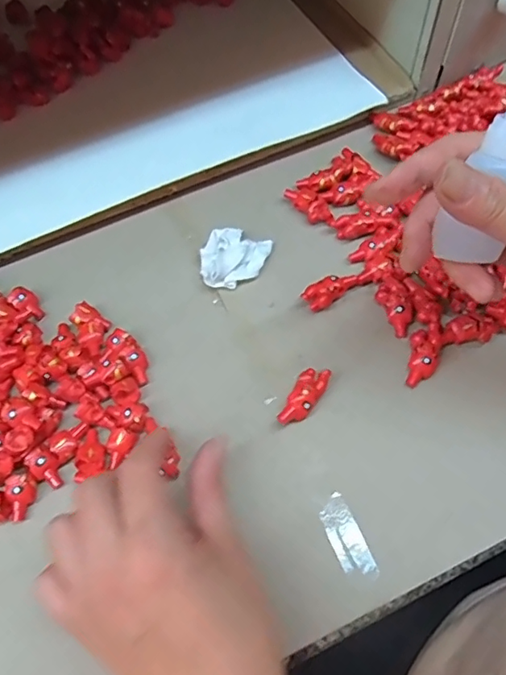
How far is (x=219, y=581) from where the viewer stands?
22.8cm

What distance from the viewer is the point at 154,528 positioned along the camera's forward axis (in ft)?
0.72

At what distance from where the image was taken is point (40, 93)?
0.44 meters

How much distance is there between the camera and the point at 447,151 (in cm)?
24.8

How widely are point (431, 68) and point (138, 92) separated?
0.835 feet

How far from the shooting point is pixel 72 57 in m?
0.45

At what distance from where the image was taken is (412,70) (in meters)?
0.44

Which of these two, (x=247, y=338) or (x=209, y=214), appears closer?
(x=247, y=338)

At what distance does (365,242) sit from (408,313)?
0.207ft

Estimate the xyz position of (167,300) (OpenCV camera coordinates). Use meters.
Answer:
(-0.060, -0.026, 0.366)

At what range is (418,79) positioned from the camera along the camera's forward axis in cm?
44.0

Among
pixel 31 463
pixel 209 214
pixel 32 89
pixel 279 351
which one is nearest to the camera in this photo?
pixel 31 463

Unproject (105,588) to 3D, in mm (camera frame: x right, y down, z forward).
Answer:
(-61, 105, 218)

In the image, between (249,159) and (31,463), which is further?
(249,159)

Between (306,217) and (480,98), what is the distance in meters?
0.18

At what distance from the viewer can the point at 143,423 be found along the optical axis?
12.36 inches

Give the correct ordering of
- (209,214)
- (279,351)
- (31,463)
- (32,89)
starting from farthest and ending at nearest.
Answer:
(32,89) > (209,214) > (279,351) > (31,463)

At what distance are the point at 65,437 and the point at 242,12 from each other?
42.8 cm

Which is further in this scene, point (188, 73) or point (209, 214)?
point (188, 73)

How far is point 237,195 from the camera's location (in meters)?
0.41

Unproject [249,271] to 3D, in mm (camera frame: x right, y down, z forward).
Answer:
(-3, -46, 365)

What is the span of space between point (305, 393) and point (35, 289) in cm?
20.9

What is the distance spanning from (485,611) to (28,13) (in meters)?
0.64
